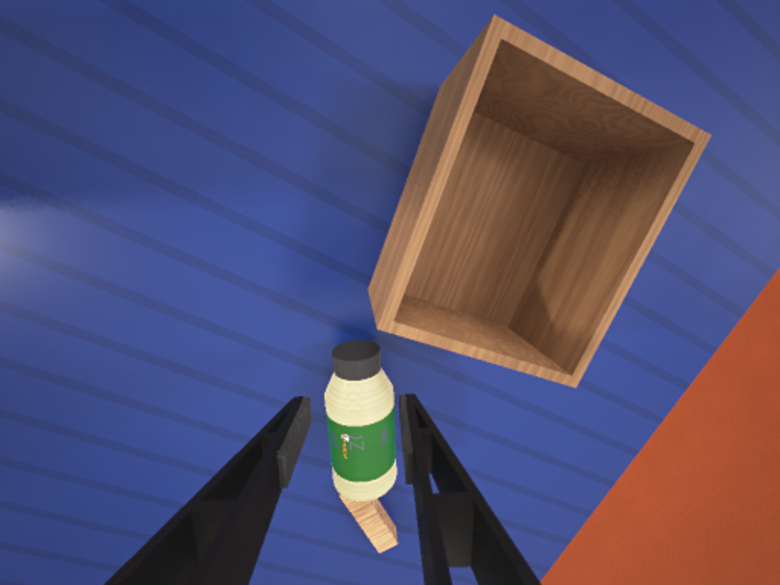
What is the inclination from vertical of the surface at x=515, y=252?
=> 90°
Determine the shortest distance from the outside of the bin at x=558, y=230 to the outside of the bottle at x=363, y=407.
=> 2.8 centimeters
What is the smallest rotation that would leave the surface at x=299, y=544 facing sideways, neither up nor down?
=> 90°
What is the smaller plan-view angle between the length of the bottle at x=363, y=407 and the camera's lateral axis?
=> 88°
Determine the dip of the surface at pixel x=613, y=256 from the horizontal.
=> 90°
